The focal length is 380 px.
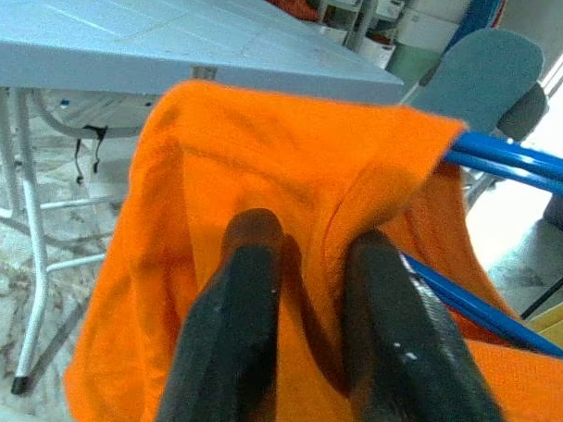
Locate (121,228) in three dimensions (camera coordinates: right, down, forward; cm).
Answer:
(-4.9, 0.5, 11.4)

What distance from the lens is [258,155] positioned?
98 mm

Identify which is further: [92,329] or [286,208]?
[92,329]

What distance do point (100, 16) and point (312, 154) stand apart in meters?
0.50

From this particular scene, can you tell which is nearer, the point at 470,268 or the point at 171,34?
the point at 470,268

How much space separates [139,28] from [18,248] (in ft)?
2.73

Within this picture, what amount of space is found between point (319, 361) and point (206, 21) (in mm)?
635

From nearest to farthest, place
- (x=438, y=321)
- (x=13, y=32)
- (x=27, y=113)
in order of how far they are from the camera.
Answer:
1. (x=438, y=321)
2. (x=13, y=32)
3. (x=27, y=113)

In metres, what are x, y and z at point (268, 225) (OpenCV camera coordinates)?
(-0.003, 0.003, 0.075)

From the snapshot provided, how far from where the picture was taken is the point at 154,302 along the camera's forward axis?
11.2 cm

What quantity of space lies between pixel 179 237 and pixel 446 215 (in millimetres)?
87

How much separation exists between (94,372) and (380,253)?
11.3 centimetres

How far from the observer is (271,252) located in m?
0.07

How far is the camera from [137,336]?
119mm

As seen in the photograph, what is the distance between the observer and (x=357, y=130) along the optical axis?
3.26 inches

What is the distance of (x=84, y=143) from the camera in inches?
34.59

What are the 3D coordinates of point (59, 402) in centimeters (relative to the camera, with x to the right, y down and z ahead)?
(-46.0, 39.7, 77.1)

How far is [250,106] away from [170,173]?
32 millimetres

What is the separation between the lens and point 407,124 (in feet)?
0.26

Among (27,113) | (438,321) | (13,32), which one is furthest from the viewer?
(27,113)

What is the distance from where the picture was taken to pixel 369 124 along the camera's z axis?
0.08 meters

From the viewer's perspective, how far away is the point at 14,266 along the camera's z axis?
969mm

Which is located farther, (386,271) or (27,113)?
(27,113)
